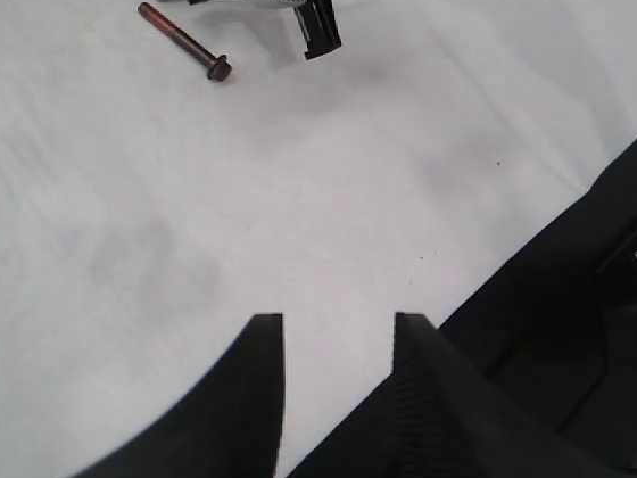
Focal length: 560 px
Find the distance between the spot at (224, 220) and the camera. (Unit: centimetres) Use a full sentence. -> The camera sees the spot at (224, 220) at a depth of 37.5 centimetres.
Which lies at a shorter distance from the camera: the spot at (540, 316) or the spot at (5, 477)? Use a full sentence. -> Of the spot at (540, 316) and the spot at (5, 477), nearest the camera position is the spot at (5, 477).
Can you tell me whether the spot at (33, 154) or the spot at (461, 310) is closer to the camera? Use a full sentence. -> Weighing the spot at (33, 154) against the spot at (461, 310) for camera distance, the nearer is the spot at (33, 154).
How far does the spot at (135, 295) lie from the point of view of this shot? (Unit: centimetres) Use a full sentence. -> From where the picture was taken, the spot at (135, 295) is about 33.6 centimetres away.
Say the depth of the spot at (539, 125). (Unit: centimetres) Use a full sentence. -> The camera depth at the spot at (539, 125) is 53.0 centimetres.
